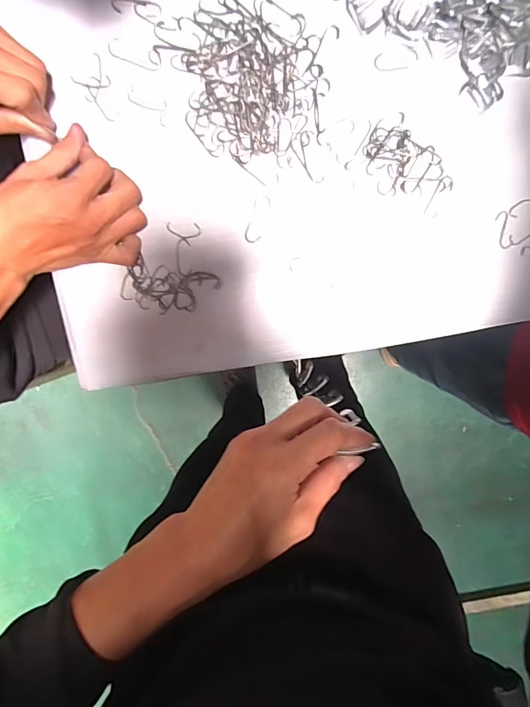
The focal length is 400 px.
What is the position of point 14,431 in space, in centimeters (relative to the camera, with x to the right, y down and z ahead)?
(-73.9, 22.9, 122.0)

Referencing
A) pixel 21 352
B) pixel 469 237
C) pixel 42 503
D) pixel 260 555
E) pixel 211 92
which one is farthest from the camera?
pixel 42 503

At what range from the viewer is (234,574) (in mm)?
232

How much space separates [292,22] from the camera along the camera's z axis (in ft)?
1.098

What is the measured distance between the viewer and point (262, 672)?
0.775 ft

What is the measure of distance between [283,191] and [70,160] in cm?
17.9

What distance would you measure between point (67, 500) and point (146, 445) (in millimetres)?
304

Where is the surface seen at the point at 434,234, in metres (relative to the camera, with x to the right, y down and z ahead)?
(0.163, -0.114, 0.375)

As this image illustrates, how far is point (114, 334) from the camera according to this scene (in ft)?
1.241

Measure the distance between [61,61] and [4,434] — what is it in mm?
1166

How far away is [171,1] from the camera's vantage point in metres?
0.329

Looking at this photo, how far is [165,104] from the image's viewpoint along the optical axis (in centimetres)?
34.5

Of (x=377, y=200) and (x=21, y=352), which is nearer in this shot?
(x=377, y=200)

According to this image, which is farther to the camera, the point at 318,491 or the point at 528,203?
the point at 528,203

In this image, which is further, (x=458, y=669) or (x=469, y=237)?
(x=469, y=237)

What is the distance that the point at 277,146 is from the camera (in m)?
0.353

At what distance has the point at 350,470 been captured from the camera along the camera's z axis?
259 millimetres

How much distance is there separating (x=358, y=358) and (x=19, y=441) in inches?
40.82

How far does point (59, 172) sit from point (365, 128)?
0.867 ft

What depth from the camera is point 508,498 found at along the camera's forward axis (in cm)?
130.0

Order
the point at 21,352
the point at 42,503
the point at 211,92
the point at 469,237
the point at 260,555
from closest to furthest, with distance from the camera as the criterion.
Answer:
the point at 260,555 → the point at 211,92 → the point at 469,237 → the point at 21,352 → the point at 42,503

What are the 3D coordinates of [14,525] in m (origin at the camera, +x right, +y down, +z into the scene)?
(-0.779, 0.533, 1.295)

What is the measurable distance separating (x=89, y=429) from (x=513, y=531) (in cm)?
137.4
